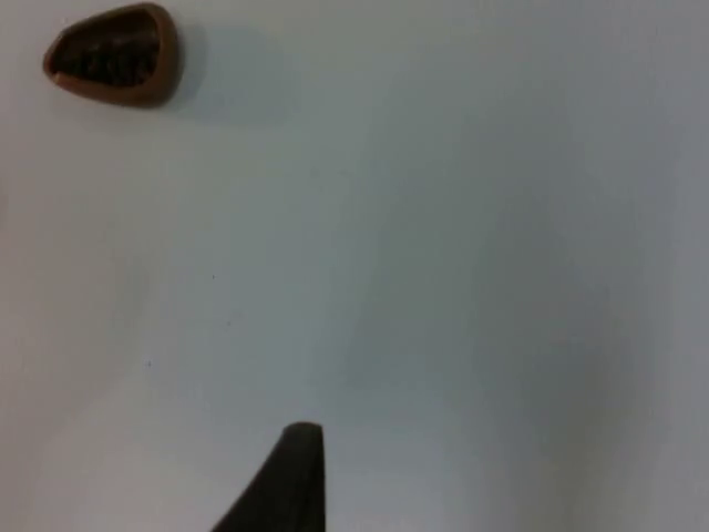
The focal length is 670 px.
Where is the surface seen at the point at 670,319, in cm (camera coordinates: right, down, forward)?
(18.3, 2.0, 39.4)

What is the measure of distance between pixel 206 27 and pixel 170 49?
4.7 cm

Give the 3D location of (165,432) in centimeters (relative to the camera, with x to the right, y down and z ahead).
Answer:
(-11.3, 8.9, 41.0)

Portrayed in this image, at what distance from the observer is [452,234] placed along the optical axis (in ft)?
1.382

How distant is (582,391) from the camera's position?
1.275 feet

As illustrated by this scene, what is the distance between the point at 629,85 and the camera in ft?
1.427

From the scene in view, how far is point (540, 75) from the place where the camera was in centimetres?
44.3

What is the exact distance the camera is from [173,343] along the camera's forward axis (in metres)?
0.424

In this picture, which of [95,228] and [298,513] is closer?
[298,513]

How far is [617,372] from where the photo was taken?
15.33 inches

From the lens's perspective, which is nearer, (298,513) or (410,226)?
(298,513)

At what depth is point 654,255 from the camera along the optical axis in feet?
1.327

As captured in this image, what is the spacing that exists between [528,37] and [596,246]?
151 mm

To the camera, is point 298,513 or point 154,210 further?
point 154,210

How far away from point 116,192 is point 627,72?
0.343 meters

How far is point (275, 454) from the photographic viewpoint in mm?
101

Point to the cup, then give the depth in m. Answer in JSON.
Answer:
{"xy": [110, 57], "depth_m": 0.469}

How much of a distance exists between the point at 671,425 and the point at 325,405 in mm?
195
